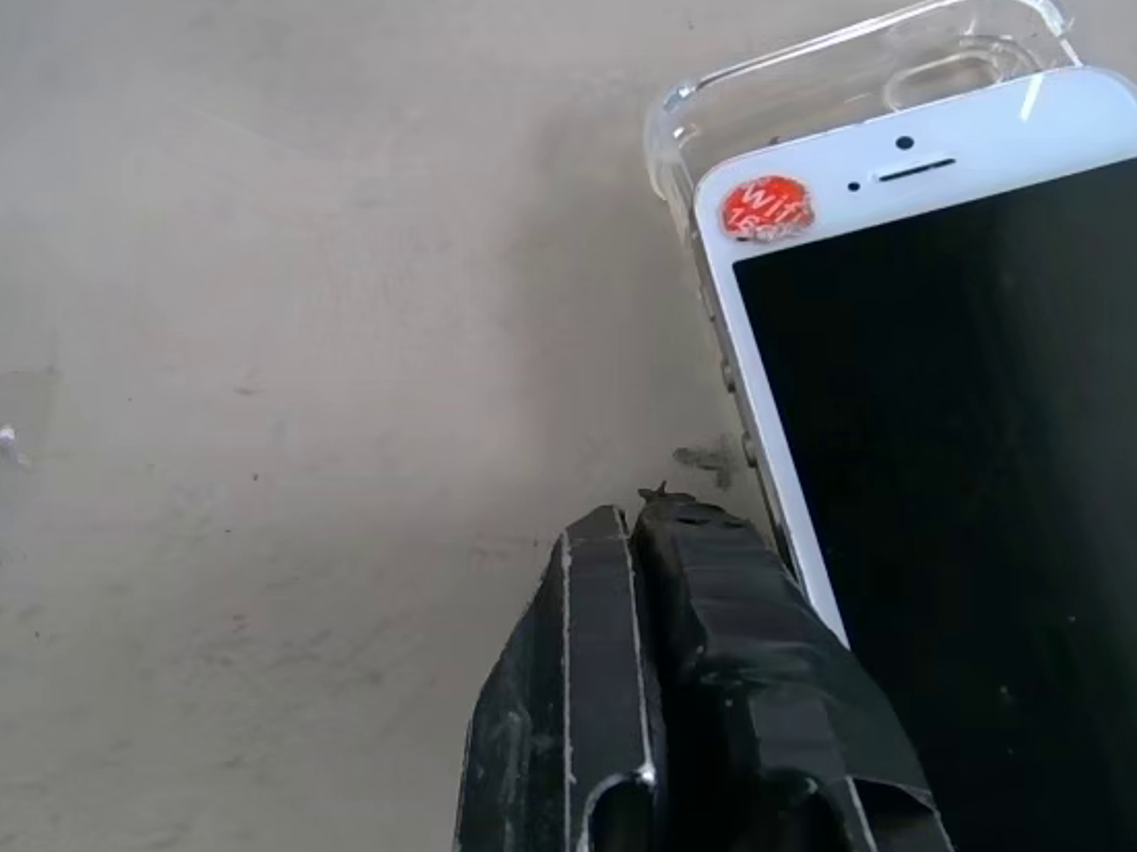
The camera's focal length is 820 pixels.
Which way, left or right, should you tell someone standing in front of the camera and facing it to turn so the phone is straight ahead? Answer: left
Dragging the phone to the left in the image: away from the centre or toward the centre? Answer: toward the centre
